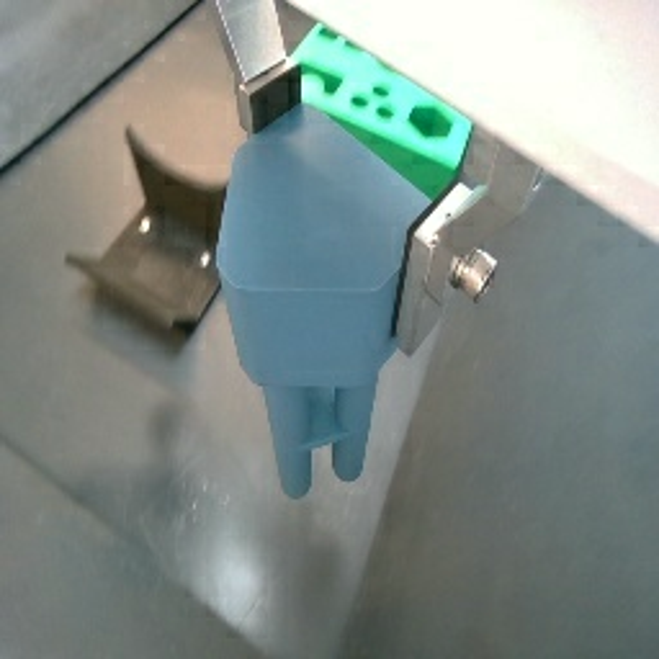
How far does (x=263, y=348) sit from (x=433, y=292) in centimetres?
5.4

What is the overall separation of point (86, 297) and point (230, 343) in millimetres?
150

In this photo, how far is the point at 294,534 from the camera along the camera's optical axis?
1.000 feet

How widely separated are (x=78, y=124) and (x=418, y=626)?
55.8 centimetres

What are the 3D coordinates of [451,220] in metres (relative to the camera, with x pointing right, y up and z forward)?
(0.033, 0.021, 0.103)

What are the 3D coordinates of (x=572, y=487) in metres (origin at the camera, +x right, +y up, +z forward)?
(0.137, -0.065, 0.218)

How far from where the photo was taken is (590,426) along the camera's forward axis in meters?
0.23

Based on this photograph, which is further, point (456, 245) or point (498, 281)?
point (498, 281)

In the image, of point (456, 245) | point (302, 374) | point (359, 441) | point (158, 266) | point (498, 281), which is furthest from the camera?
point (158, 266)

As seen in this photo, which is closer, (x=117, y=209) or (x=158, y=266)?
(x=158, y=266)

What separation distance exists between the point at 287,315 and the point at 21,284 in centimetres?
39.8

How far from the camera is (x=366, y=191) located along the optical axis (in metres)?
0.13

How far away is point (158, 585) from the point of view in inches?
10.55

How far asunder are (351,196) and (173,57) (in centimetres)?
56.4

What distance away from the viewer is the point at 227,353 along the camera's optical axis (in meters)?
0.37

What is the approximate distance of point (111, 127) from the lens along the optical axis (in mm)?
503

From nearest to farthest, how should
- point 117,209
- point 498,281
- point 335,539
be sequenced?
1. point 335,539
2. point 498,281
3. point 117,209

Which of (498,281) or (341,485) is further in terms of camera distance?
(498,281)

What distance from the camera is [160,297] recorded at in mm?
382

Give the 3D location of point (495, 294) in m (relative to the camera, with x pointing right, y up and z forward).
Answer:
(0.153, 0.023, 0.353)

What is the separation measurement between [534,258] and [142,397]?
0.35 meters

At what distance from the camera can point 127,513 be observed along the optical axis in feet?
1.00

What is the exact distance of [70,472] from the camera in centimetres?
31.7
